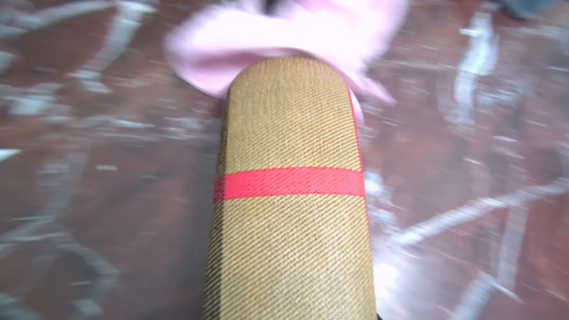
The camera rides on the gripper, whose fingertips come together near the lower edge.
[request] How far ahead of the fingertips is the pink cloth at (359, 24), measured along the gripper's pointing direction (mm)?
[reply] approx. 125 mm
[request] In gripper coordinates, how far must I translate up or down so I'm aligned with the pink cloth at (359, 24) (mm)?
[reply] up: 116 mm
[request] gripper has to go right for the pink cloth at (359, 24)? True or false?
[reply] true
